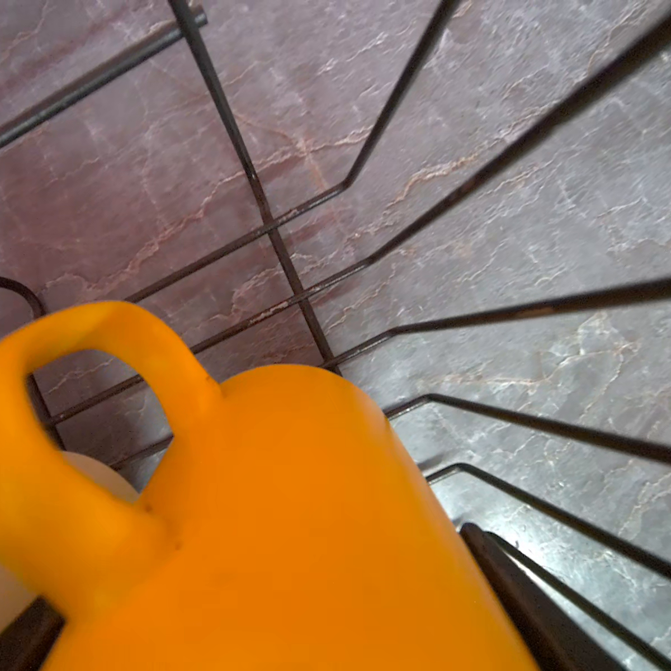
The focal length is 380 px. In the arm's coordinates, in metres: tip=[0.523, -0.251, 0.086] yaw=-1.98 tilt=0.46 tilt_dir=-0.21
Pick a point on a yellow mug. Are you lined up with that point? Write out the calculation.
Yellow mug: pixel (199, 571)
Spot straight below the gripper: (302, 455)
Offset right in the picture ≈ -0.008 m
Offset up in the picture ≈ 0.021 m (measured parallel to the ground, though from here the point appears below the landing spot)
Picture right, in the arm's axes = (cos(yaw), sin(yaw)) = (cos(-1.98), sin(-1.98)) = (-0.398, -0.917)
Picture up, in the arm's axes = (-sin(yaw), cos(yaw)) = (0.917, -0.398)
Move = offset right × picture right + offset up × picture up = -0.008 × (-0.398, -0.917) + 0.021 × (0.917, -0.398) = (0.022, -0.001) m
Goal = tip + move = (0.523, -0.251) + (0.022, -0.001) = (0.545, -0.252) m
Length of the move = √(0.022² + (-0.001)²) = 0.022 m
Lined up (within 0.02 m)? 0.022 ≥ 0.02, so no
